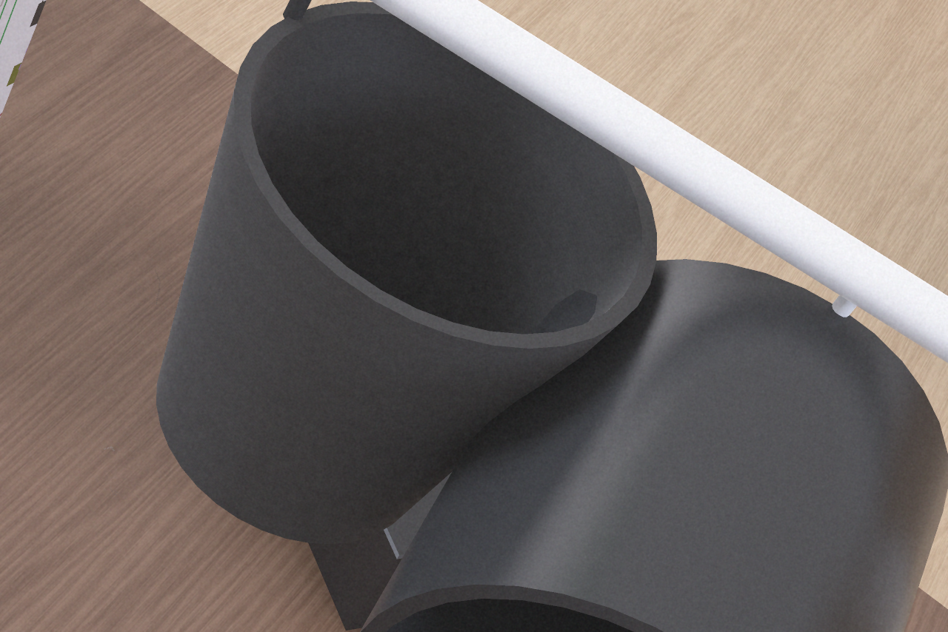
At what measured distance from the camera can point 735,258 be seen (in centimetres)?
213.5

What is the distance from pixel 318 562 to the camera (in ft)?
2.176

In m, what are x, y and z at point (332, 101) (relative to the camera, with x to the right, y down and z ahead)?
(-0.027, -0.040, 0.400)

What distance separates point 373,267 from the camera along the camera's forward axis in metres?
0.428

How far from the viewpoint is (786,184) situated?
2.257 meters

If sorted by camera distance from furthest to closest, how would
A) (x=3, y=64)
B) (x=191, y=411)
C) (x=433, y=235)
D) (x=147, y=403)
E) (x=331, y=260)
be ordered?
(x=147, y=403)
(x=3, y=64)
(x=433, y=235)
(x=191, y=411)
(x=331, y=260)

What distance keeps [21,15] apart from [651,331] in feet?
1.006

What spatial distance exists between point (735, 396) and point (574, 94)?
0.058 m

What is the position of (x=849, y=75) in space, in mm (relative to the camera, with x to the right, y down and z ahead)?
(432, -277, 2451)

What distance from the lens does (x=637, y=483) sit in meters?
0.339

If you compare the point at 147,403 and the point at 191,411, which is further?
the point at 147,403

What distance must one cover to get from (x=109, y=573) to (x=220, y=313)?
277mm

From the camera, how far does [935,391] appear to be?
2.136 meters

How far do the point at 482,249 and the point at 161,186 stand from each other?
347 mm

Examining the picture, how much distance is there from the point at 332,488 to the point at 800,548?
9.0 cm

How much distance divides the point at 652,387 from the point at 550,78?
56 millimetres

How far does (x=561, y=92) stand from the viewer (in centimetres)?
36.4

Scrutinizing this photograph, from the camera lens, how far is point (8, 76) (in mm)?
636

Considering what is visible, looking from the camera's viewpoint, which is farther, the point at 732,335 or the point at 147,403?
the point at 147,403

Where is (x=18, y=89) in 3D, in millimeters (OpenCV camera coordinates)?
(-159, -79, 744)

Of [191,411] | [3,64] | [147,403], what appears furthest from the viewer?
[147,403]

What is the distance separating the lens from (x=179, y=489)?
2.167 ft

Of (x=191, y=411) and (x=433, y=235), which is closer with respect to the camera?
(x=191, y=411)
